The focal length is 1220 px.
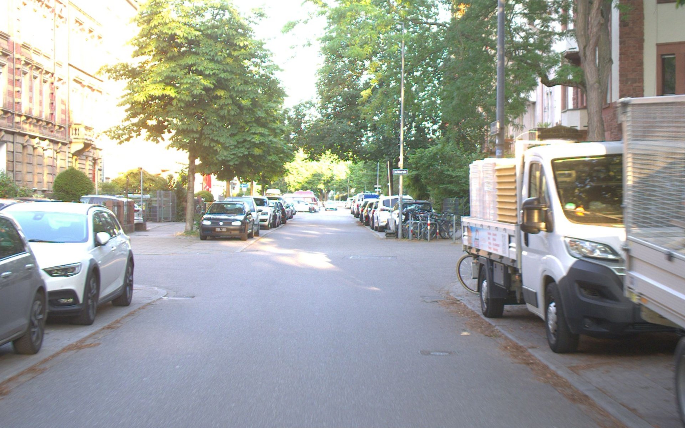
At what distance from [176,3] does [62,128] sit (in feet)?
70.0

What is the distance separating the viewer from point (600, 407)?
9.33 m

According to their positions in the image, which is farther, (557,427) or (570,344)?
(570,344)

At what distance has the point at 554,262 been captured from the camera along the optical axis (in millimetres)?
12514

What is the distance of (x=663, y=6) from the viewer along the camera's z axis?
4911cm

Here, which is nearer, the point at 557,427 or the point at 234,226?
the point at 557,427

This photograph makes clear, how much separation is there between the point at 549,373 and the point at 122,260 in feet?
23.4

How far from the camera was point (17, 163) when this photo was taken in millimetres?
57468

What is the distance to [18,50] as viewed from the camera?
5632 centimetres

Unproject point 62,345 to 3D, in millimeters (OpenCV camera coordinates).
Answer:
(-2960, 1383, 12924)

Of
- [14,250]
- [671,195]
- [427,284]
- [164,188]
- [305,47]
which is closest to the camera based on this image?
[671,195]

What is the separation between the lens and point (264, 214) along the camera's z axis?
163ft

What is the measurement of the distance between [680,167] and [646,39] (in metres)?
43.5

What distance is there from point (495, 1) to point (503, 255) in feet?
105

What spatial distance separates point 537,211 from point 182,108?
111 ft

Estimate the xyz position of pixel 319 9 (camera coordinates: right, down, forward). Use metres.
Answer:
(-0.74, -6.61, 39.87)

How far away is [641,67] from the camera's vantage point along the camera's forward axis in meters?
49.6

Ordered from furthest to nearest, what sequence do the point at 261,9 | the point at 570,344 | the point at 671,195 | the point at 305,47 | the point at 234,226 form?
the point at 261,9, the point at 234,226, the point at 305,47, the point at 570,344, the point at 671,195

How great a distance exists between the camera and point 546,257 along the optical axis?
42.5 feet

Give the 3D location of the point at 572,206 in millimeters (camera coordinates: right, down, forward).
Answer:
(2317, -71, 12348)

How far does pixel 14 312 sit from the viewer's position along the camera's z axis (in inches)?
428

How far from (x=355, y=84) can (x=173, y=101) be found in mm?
30004

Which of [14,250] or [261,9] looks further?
[261,9]
